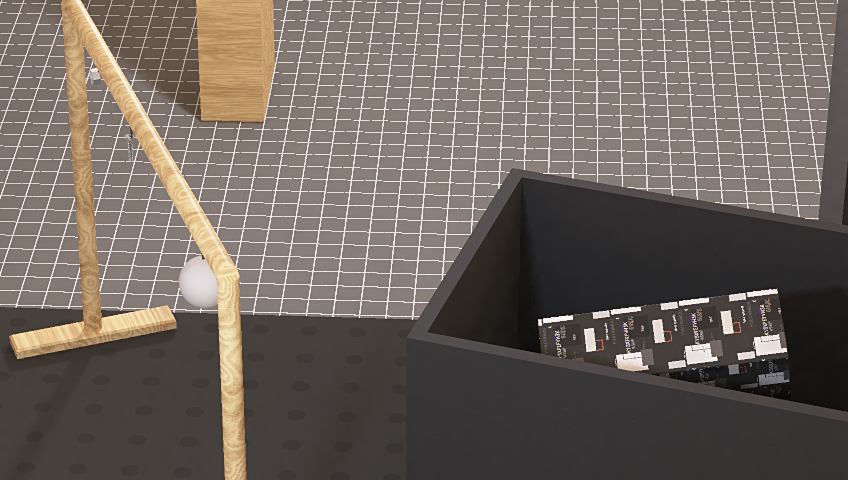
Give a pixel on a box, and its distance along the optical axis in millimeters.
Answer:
(684, 341), 2431 millimeters

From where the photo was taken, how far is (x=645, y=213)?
2.579m

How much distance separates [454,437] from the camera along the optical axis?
7.912ft

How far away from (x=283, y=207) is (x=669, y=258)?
7.339 feet

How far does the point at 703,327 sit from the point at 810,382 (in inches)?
8.60

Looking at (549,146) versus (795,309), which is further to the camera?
(549,146)

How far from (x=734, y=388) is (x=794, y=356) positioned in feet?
0.571

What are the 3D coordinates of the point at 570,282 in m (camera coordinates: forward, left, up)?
(2.644, -0.137, -0.040)

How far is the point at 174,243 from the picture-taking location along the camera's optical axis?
4682 millimetres

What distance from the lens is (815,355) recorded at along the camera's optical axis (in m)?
2.596

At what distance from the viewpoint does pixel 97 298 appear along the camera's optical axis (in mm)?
2745

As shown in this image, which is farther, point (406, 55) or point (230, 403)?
point (406, 55)

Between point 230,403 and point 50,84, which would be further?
point 50,84

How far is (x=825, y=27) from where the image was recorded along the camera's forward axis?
5354mm

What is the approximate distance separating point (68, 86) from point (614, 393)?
24.66 inches

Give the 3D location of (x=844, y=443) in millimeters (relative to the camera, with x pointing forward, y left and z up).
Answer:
(2285, -340, -164)

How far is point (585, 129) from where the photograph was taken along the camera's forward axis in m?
5.015

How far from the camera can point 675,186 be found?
190.82 inches
